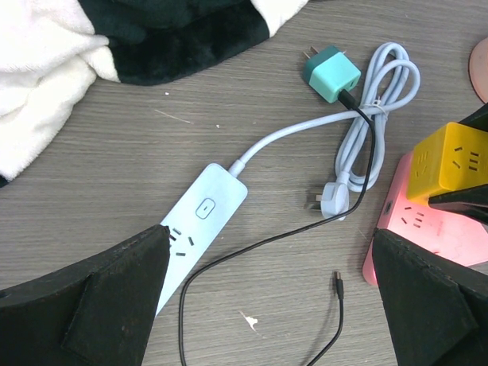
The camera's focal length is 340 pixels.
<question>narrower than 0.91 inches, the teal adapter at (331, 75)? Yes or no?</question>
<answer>No.</answer>
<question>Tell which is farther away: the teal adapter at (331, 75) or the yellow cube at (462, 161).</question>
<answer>teal adapter</answer>
